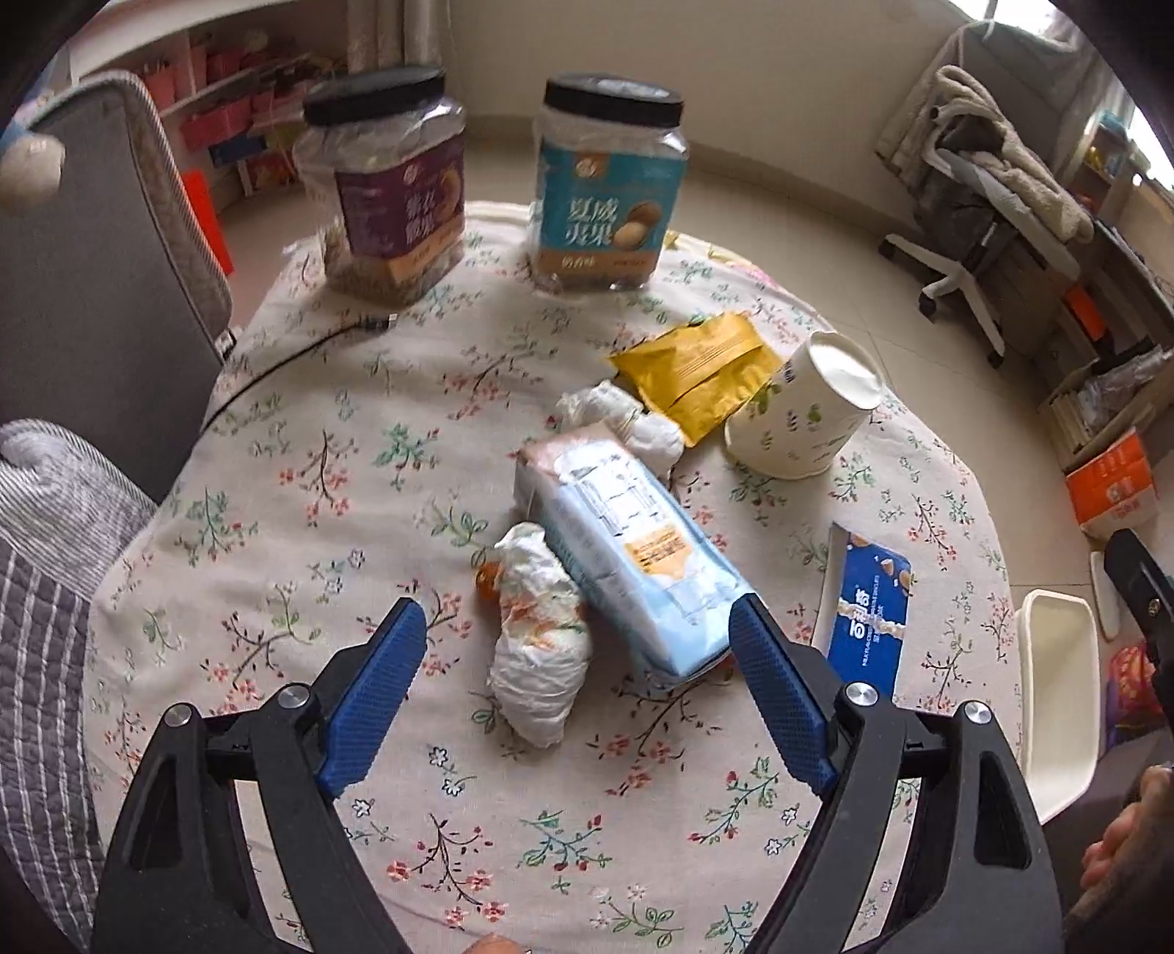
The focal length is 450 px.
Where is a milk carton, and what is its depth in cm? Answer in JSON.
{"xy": [624, 558], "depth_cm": 17.0}
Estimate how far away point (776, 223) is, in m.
1.040
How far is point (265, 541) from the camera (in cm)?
19.9
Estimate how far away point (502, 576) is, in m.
0.173
